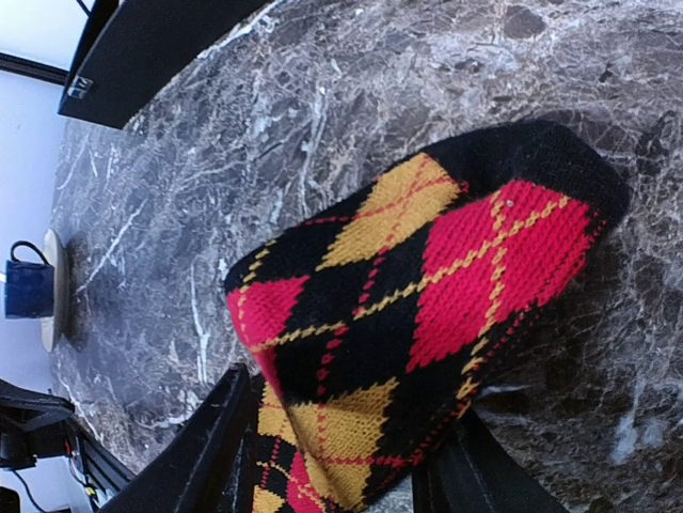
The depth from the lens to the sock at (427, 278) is 7.1 cm.
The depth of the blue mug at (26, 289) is 39.7 cm.
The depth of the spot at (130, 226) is 28.1 cm.
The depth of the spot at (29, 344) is 55.9 cm.
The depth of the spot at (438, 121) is 12.1 cm.
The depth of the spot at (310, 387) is 8.1 cm.
